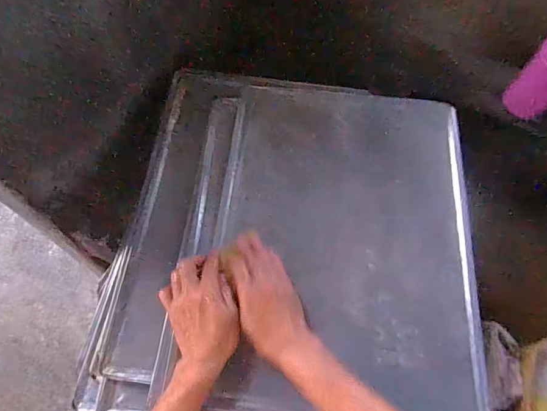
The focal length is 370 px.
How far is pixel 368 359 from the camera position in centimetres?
43.9

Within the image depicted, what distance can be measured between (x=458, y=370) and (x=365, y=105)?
38.6cm

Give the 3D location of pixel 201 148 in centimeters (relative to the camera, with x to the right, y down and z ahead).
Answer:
(-10.6, -8.3, 54.7)

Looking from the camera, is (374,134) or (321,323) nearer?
(321,323)

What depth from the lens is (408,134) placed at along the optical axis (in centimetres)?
56.2

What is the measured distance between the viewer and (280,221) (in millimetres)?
510

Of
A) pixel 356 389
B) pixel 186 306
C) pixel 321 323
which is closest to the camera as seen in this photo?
pixel 356 389

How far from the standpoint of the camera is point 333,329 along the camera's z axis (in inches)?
17.88

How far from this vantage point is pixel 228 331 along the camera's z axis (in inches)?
15.98

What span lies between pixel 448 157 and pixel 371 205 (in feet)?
0.46

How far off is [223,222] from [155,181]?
11.8 cm

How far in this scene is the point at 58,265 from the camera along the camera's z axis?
4.226ft

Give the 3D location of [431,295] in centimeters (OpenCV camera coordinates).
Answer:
(19.4, 11.1, 46.7)

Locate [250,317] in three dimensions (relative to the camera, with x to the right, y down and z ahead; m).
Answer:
(-0.025, 0.122, 0.406)

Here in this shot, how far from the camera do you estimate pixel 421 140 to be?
0.56 m

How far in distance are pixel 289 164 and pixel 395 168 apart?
0.15 meters

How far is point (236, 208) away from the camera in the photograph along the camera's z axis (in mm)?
507

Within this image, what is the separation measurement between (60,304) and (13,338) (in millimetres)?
185

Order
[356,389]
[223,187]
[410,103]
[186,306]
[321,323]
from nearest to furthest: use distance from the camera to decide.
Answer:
[356,389], [186,306], [321,323], [223,187], [410,103]

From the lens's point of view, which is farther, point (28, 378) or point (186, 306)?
point (28, 378)

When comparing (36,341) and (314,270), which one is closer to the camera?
(314,270)

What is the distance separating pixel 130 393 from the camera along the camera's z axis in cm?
42.9

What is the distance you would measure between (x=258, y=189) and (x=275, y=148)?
7.1cm
